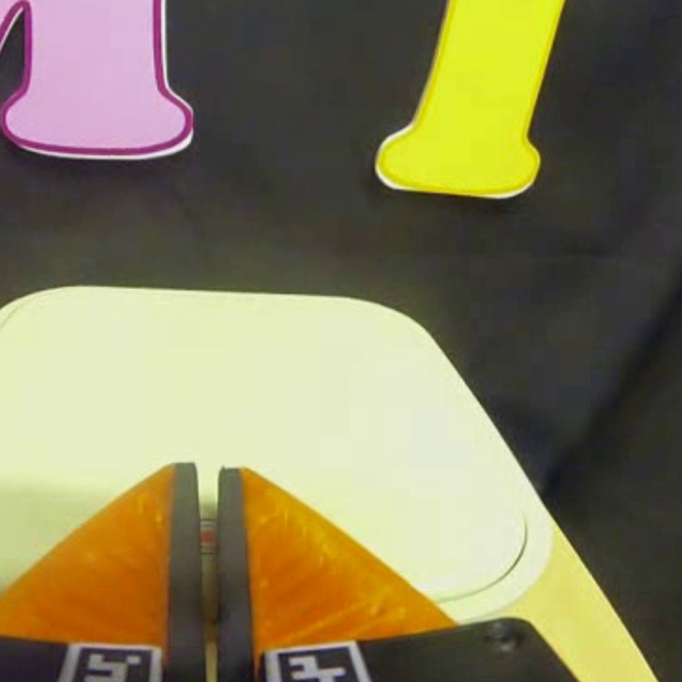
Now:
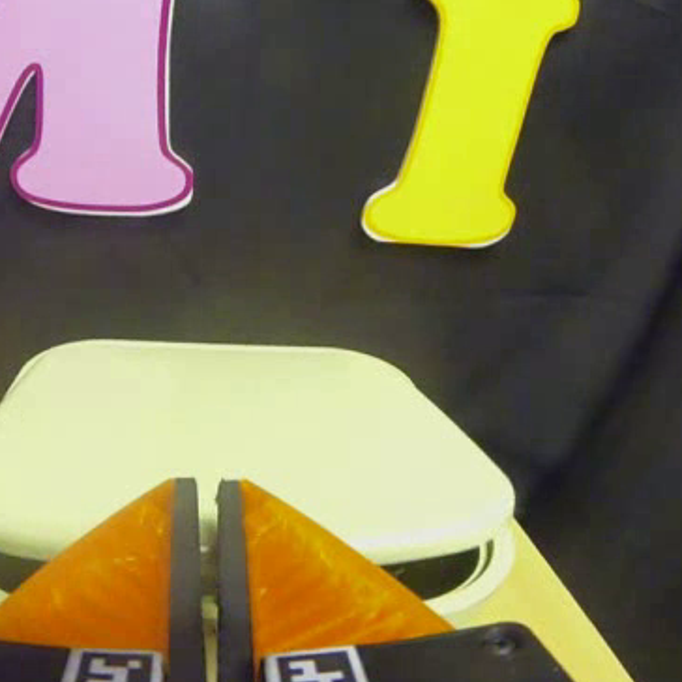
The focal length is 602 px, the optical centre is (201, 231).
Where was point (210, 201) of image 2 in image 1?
[213, 145]
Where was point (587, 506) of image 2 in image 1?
[609, 481]
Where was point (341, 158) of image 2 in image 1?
[353, 100]
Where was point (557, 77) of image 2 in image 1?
[582, 20]
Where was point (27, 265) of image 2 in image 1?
[20, 215]
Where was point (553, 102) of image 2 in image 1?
[578, 46]
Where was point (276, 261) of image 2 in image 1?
[284, 211]
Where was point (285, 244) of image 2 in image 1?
[294, 192]
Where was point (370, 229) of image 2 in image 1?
[384, 176]
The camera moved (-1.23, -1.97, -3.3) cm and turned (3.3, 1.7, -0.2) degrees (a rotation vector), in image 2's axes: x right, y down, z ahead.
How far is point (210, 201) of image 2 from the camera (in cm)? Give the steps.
Same point in image 1: (213, 145)
Lens distortion: too large to triangulate
Depth by eye ≈ 49.8 cm
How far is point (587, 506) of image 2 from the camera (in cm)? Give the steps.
Same point in image 1: (609, 481)
Lens distortion: too large to triangulate
Depth by eye ≈ 62.2 cm
